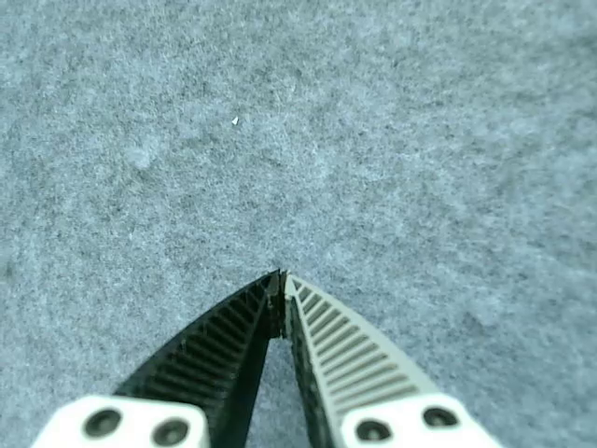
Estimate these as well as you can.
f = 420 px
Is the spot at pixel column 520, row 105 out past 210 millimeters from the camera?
no

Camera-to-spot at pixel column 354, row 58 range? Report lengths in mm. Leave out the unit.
120

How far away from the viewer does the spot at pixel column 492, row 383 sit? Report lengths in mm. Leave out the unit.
108

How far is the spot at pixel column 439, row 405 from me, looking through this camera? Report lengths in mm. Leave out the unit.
71

